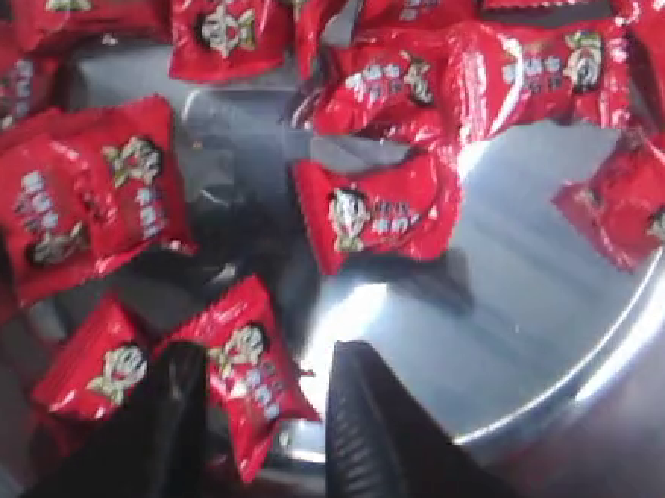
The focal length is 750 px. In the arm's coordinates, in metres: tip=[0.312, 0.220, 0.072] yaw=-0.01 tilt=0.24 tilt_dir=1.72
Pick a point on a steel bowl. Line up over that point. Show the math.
Steel bowl: at (521, 334)
Where the gripper would land: (278, 275)
Offset right in the image ~ 0.067 m
Offset up in the image ~ -0.014 m
Image right, in the arm's axes = (cos(yaw), sin(yaw)) = (cos(-0.01), sin(-0.01)) = (1.000, -0.010)
Image up, in the arm's axes = (-sin(yaw), cos(yaw)) = (0.010, 1.000)
Move = offset right * image right + offset up * image up = 0.067 * (1.000, -0.010) + (-0.014) * (0.010, 1.000) = (0.067, -0.015) m
New position = tip + move = (0.312, 0.220) + (0.067, -0.015) = (0.379, 0.205) m
Distance to move = sqrt(0.067**2 + (-0.015)**2) = 0.069 m
Already lined up (within 0.02 m)? 0.069 >= 0.02, so no
